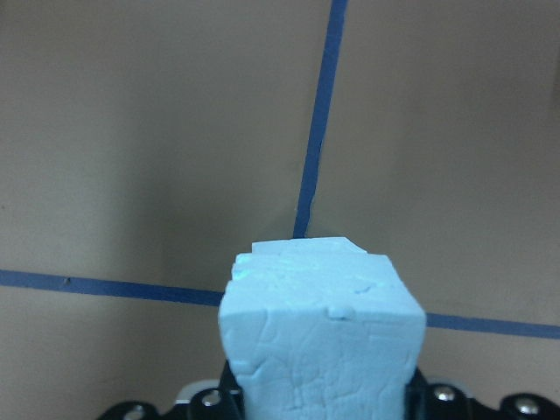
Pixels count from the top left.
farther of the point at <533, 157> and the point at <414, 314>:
point at <533, 157>
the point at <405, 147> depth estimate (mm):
262
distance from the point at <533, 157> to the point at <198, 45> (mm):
229
